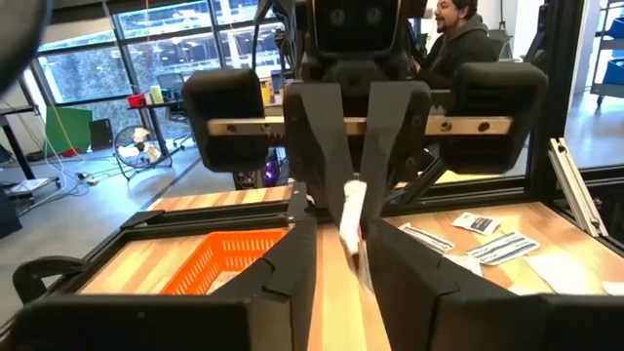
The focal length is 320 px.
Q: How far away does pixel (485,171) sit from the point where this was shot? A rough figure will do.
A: 18 centimeters.
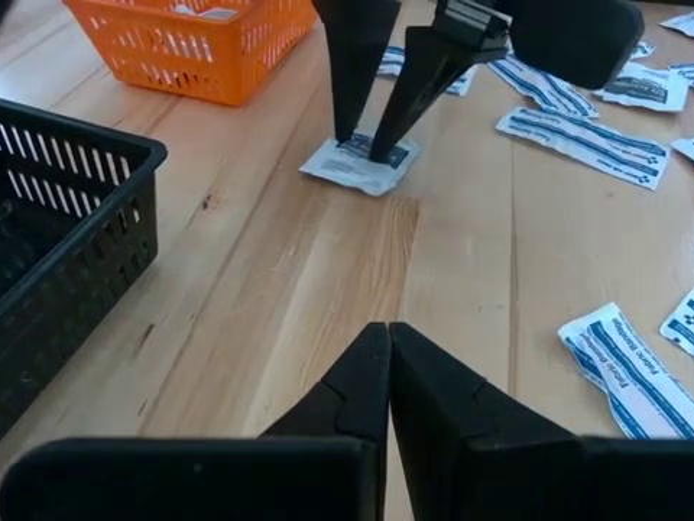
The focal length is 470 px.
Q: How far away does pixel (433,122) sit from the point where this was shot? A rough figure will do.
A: 28 centimeters.
